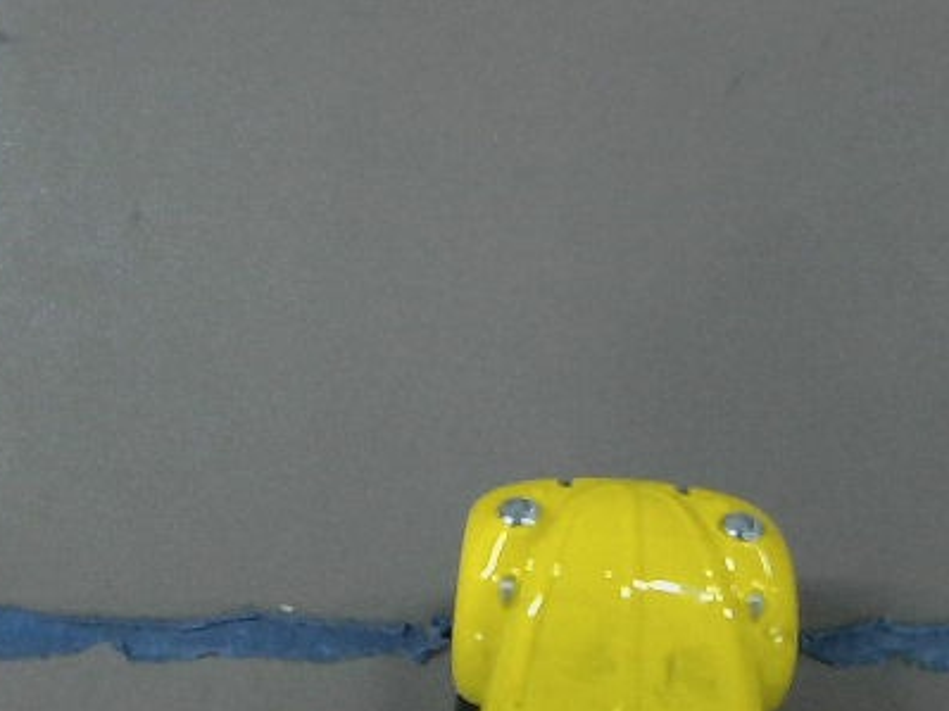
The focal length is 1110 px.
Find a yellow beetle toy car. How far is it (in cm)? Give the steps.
Position in the image: (626, 607)
Endpoints: (453, 655), (795, 655)
Size in the image = 795 − 453 = 342 px
Actual size ≈ 4.6 cm
Depth = focal length × actual size ÷ size in the image = 1110 × 4.6 ÷ 342 = 14.9 cm
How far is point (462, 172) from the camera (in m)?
0.227
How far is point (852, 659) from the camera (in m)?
0.196
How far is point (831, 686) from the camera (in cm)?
19.5
